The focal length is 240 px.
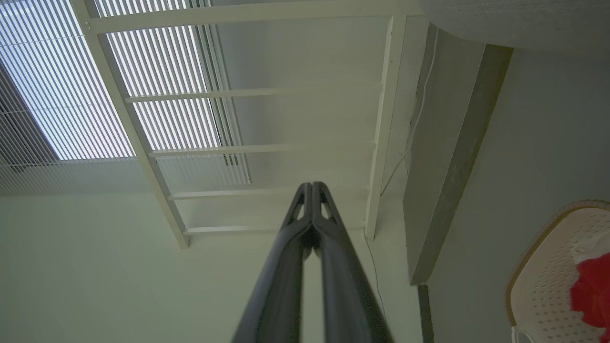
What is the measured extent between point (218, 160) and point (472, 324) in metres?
1.109

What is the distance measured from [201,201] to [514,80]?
118.5 centimetres

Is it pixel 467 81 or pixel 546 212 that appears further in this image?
pixel 467 81

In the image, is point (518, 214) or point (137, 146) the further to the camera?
point (137, 146)

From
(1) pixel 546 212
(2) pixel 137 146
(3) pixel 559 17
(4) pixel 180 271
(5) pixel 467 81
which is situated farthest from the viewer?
(4) pixel 180 271

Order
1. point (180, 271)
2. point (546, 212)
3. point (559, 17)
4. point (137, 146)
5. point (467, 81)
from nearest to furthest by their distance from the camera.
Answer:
point (559, 17), point (546, 212), point (467, 81), point (137, 146), point (180, 271)

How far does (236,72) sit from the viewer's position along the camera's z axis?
2.931ft

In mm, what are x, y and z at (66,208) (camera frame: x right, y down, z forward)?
(-1203, 199, 1120)

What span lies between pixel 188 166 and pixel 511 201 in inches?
45.39

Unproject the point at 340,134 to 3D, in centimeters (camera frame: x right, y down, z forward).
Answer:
(15.7, -15.4, 102.8)

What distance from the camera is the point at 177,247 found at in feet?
3.468

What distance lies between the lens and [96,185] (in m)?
1.181

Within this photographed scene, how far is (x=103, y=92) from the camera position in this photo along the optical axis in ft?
3.199

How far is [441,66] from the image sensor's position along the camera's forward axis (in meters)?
0.718

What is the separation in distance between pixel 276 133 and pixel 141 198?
75.2 centimetres

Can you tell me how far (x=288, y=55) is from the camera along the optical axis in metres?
0.864

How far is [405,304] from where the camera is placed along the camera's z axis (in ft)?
3.225

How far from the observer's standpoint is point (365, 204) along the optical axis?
1.062 meters

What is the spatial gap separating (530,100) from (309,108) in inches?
26.83

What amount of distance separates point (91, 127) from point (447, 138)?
58.86 inches

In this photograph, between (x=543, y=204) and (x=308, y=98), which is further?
(x=308, y=98)

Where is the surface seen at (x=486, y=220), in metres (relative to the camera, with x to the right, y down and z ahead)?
(0.507, 0.144, 0.641)

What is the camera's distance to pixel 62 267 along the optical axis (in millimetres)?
1037
